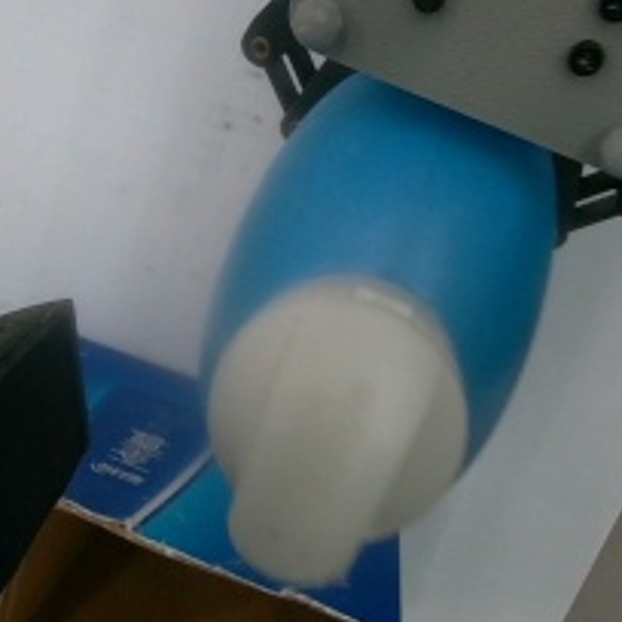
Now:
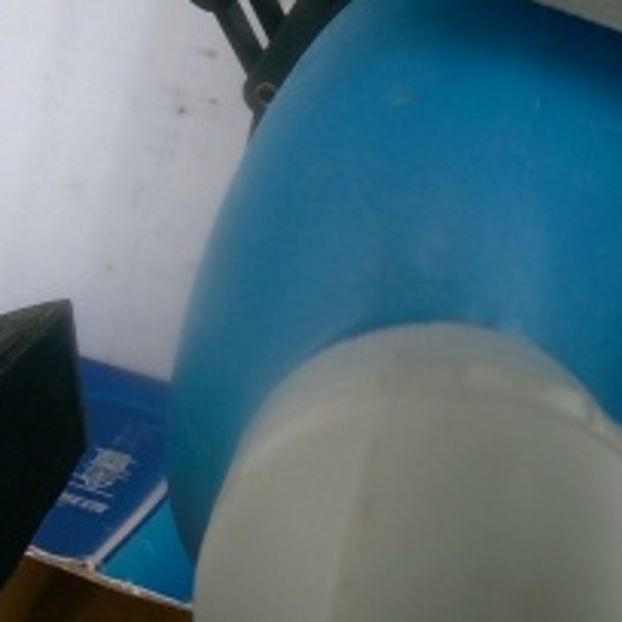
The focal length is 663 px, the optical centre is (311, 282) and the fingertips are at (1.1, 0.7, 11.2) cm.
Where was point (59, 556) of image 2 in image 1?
[100, 515]
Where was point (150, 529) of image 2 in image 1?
[182, 502]
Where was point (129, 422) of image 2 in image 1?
[162, 410]
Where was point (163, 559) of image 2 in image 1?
[194, 528]
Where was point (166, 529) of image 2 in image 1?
[196, 503]
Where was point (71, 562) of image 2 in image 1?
[112, 522]
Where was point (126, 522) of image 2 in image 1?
[160, 494]
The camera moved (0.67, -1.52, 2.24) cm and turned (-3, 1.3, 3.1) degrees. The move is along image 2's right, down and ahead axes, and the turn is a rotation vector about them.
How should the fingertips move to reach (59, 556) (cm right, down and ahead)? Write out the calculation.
Same point in image 1: (100, 515)
Lens distortion: small
Without the rotation = (100, 515) rotated by (3, -1.3, -3.1) degrees = (99, 489)
Parallax in y = 489 − 556 = -67 px
Pixels from centre = 489 − 282 = 207 px
Depth = (focal length × move down − pixels from centre × move ahead) / parallax = (663 × (-1.52) − 207 × 2.24) / (-67) = (-1007.76 − 463.68) / (-67) = -1471.44 / (-67) = 22.0 cm
Right of the camera = (x − centre x) × depth / focal length = (59 − 311) × 22.0 / 663 = -8.4 cm
Down from the camera = (y − centre y) × depth / focal length = (556 − 282) × 22.0 / 663 = 9.1 cm
From the fingertips = (right, down, depth) − fingertips = (-8.4, 9.1, 22.0) − (1.1, 0.7, 11.2) = (-9.5, 8.4, 10.8) cm
Is that point where the fingertips would close? no
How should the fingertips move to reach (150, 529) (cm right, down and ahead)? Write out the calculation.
Same point in image 1: (182, 502)
Lens distortion: small
Without the rotation = (182, 502) rotated by (3, -1.3, -3.1) degrees = (180, 472)
Parallax in y = 472 − 529 = -57 px
Pixels from centre = 472 − 282 = 190 px
Depth = (focal length × move down − pixels from centre × move ahead) / parallax = (663 × (-1.52) − 190 × 2.24) / (-57) = (-1007.76 − 425.6) / (-57) = -1433.36 / (-57) = 25.1 cm
Right of the camera = (x − centre x) × depth / focal length = (150 − 311) × 25.1 / 663 = -6.1 cm
Down from the camera = (y − centre y) × depth / focal length = (529 − 282) × 25.1 / 663 = 9.4 cm
From the fingertips = (right, down, depth) − fingertips = (-6.1, 9.4, 25.1) − (1.1, 0.7, 11.2) = (-7.2, 8.7, 13.9) cm
Is that point where the fingertips would close? no
